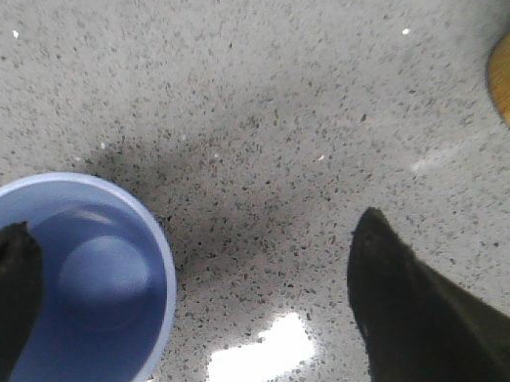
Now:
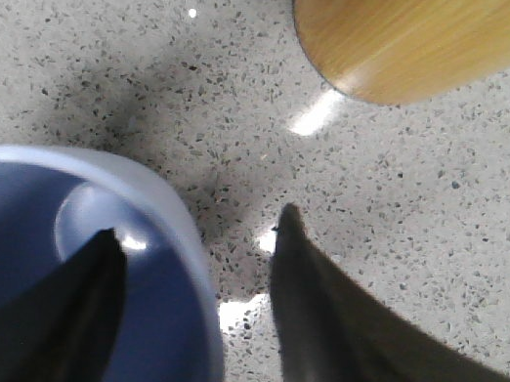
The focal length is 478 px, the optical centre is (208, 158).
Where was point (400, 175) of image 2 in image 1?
out of view
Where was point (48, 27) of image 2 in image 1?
[321, 44]
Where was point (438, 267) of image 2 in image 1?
out of view
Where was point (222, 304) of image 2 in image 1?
hidden
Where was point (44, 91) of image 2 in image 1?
[310, 83]
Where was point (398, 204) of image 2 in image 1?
out of view
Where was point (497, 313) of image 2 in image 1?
out of view
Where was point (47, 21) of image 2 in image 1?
[321, 39]
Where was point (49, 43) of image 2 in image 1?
[319, 53]
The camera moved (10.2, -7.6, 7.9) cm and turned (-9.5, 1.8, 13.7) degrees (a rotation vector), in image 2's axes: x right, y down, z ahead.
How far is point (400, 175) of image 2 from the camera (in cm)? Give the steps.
Match in image 1: out of view, so can't triangulate
Depth by eye ≈ 19.9 cm
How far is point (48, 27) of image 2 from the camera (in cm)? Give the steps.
Match in image 1: (321, 44)
Lens distortion: small
With the camera's turn undone = (321, 44) rotated by (9.5, -1.8, -13.7) degrees = (270, -66)
Parallax in x = 270 - 48 = 222 px
Pixels from centre = 270 - 208 = 62 px
Depth = (focal length · move right - pixels from centre · move ahead) / parallax = (478 · 10.2 - 62 · 7.9) / 222 = (4875.6 - 489.8) / 222 = 4385.8 / 222 = 19.8 cm
